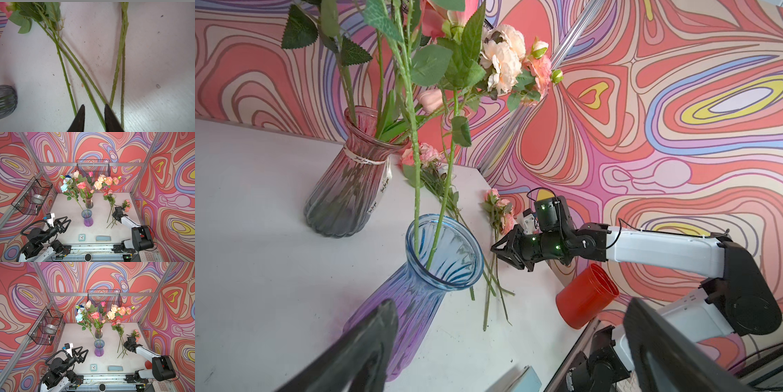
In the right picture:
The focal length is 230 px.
what's the side-to-side gap from the fingers to the smoky pink vase at (x=348, y=191)
In inches, please.
left 10.6 inches
gripper pushed 20 inches where it points... still short of the smoky pink vase at (x=348, y=191)? Answer yes or no.
no
